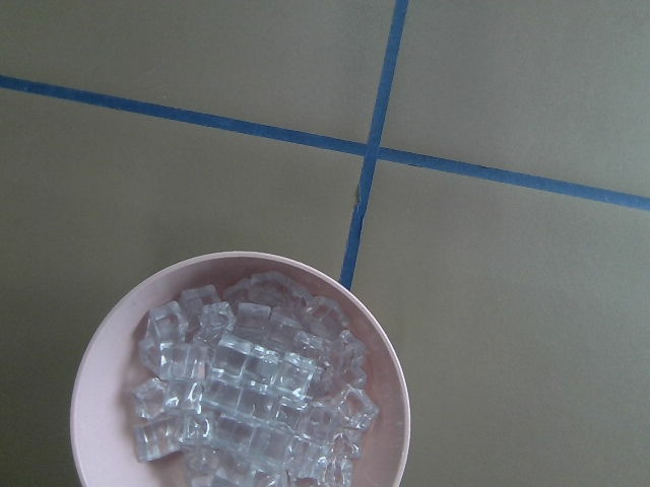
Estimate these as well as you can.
- Find the distance between point x=126, y=346 and the camera. Tell me briefly.
- The range from the camera to point x=126, y=346 is 31.6 cm.
- Estimate the true distance between point x=45, y=308 and point x=562, y=176. Tell me briefly.
- The distance of point x=45, y=308 from point x=562, y=176 is about 43.0 cm.
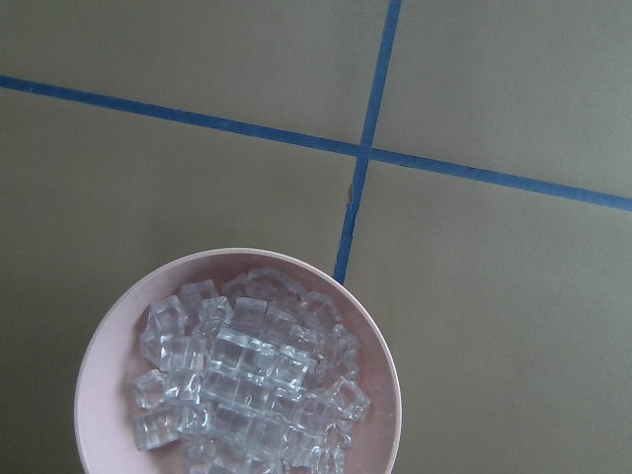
- Find the distance between point x=439, y=294 and the camera. Tell me briefly.
- The range from the camera to point x=439, y=294 is 37.9 cm.
- Estimate the true distance between point x=333, y=124 and point x=439, y=294. Tell me briefly.
- The distance of point x=333, y=124 from point x=439, y=294 is about 16.8 cm.
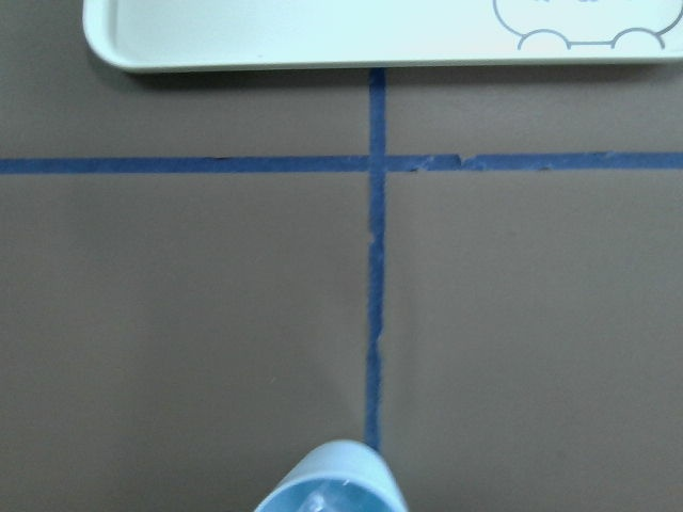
- Find the distance between point x=299, y=394 and the camera. Tell me briefly.
- The range from the camera to point x=299, y=394 is 28.7 cm.
- Estimate the true distance between point x=367, y=95 and point x=299, y=394. Tell me briefly.
- The distance of point x=367, y=95 from point x=299, y=394 is about 18.2 cm.
